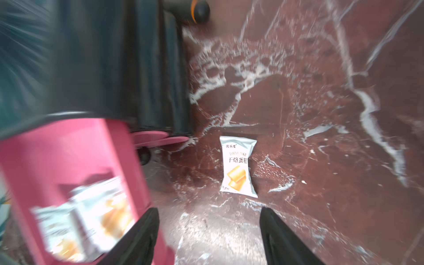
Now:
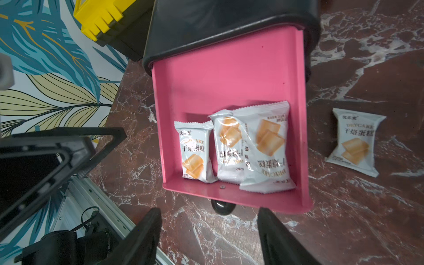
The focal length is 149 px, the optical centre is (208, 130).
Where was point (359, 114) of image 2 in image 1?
[238, 140]
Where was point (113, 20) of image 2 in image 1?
out of view
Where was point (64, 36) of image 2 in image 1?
out of view
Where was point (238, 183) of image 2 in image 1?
hidden
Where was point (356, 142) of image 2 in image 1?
[237, 170]
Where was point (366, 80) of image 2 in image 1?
[243, 104]
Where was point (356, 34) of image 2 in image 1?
[232, 60]
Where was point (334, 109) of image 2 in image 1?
[220, 138]
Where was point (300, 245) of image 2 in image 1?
on the gripper
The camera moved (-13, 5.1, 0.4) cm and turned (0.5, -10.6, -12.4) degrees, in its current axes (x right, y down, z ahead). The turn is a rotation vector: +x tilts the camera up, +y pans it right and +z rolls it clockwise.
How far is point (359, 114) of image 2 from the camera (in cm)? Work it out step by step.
Same point in image 1: (238, 140)
Lens distortion: small
Without the rotation = (238, 140) rotated by (-0.5, 10.6, 12.4) degrees = (265, 152)
Parallax in x = 265 - 359 = -94 px
Pixels from centre = 265 - 208 = 57 px
Depth = (focal length · move right - pixels from centre · move ahead) / parallax = (149 · (-13) - 57 · 0.4) / (-94) = (-1937 - 22.8) / (-94) = -1959.8 / (-94) = 20.8 cm
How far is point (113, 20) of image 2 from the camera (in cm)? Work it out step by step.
Same point in image 1: out of view, so can't triangulate
Depth ≈ 36.9 cm
